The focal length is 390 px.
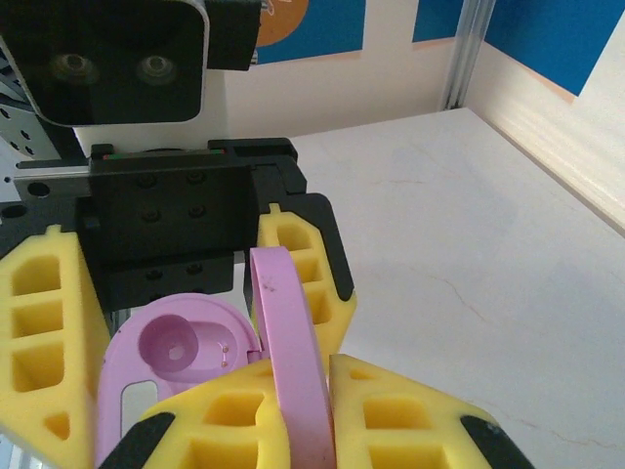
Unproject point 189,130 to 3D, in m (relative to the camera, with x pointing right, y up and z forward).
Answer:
(-0.044, 0.038, 0.139)

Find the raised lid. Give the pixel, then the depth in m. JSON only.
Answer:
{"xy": [288, 332], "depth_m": 0.068}

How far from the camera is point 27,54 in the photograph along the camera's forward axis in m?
0.082

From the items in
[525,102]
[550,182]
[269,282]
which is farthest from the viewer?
[525,102]

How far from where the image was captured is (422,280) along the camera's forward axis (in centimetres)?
51.5

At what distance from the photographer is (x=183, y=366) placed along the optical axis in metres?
0.100

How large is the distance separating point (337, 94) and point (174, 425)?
31.54 inches

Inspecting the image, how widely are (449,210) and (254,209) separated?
1.758 ft

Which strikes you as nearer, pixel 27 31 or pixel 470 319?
pixel 27 31

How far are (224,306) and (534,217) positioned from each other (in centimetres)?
62.0

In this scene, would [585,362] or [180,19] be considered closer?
[180,19]

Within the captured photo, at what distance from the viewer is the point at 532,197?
0.628m

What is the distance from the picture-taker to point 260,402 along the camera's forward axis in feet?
0.230

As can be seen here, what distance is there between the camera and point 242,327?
10.2 cm

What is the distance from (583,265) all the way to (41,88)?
24.75 inches

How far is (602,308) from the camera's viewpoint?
481 mm

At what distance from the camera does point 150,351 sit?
0.098 m

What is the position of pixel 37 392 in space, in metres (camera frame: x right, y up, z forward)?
(-0.062, -0.036, 0.086)
